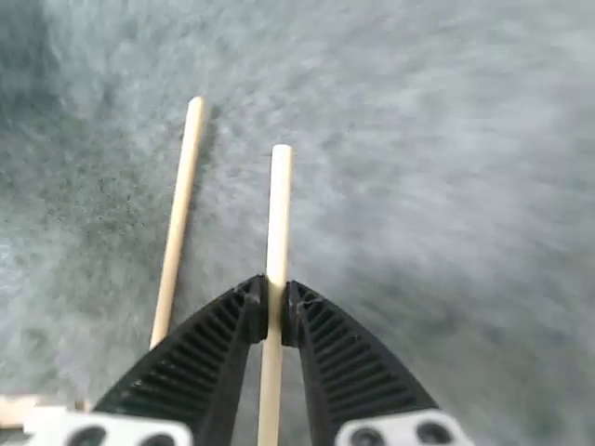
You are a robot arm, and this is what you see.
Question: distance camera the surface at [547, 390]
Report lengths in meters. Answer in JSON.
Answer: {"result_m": 0.177}

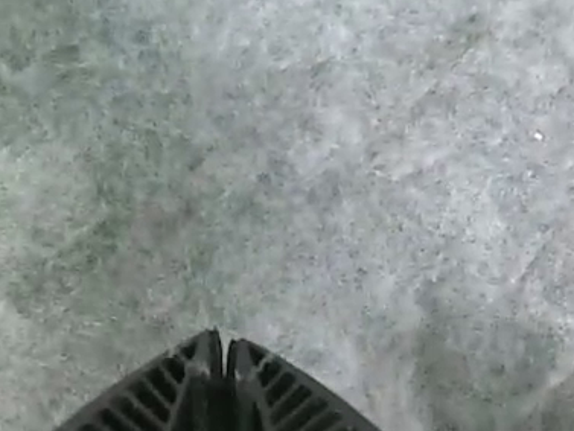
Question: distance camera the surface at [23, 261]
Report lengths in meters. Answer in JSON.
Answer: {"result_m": 0.206}

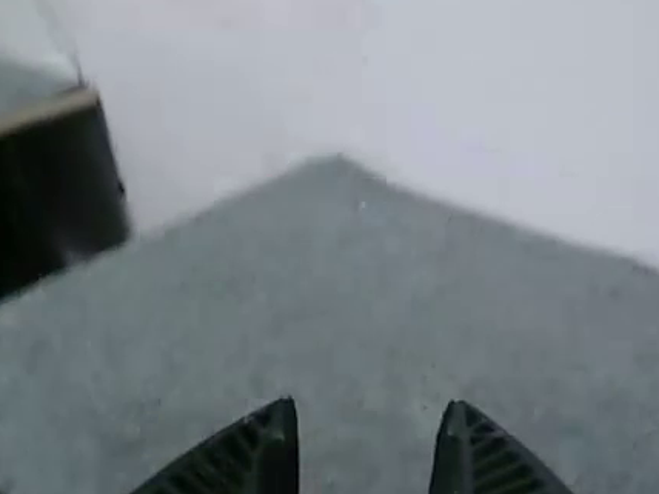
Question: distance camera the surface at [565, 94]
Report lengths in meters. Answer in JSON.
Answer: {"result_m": 0.494}

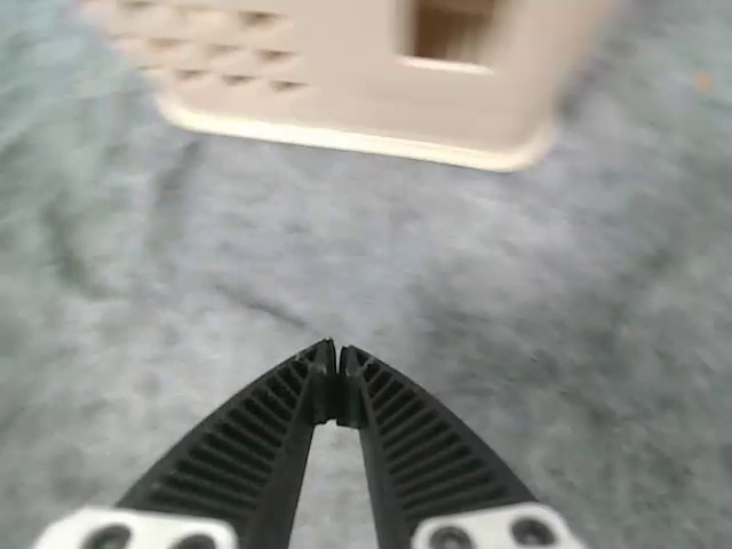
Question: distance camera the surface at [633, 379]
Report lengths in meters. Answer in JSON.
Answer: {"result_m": 0.164}

